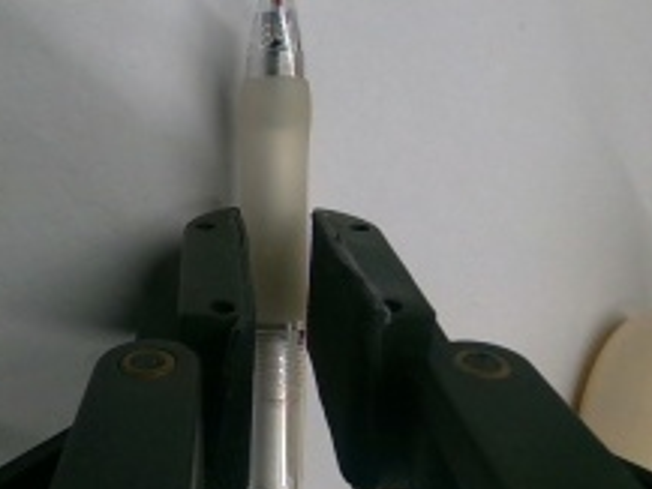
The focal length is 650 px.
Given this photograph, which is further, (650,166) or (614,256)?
(650,166)

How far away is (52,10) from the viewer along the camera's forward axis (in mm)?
84

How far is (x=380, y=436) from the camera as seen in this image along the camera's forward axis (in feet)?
0.266

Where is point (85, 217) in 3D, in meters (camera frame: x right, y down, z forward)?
(-0.034, -0.004, 0.090)

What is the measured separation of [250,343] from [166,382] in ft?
0.038

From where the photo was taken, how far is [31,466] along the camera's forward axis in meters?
0.062

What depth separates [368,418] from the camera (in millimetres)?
81

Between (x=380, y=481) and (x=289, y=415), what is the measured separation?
0.70 inches

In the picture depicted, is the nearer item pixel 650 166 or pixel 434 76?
pixel 434 76

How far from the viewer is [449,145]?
166 mm

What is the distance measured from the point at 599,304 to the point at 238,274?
198 mm

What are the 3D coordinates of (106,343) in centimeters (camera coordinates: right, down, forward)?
(-3.3, 1.5, 9.3)

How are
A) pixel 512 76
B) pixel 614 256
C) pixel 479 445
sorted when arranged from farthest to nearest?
pixel 614 256, pixel 512 76, pixel 479 445

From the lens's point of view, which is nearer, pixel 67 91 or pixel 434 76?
pixel 67 91

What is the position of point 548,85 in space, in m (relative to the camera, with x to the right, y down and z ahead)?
(0.065, -0.047, 0.207)

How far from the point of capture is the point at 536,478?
0.194 feet

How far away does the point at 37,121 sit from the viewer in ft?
0.273

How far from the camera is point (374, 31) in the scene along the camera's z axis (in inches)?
5.53

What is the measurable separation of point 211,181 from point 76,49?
0.030m

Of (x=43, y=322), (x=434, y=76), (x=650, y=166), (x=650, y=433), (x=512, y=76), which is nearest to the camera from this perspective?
(x=43, y=322)

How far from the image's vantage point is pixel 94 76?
9.0 cm

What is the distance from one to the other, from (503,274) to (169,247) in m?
0.118

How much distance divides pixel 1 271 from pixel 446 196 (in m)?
0.112
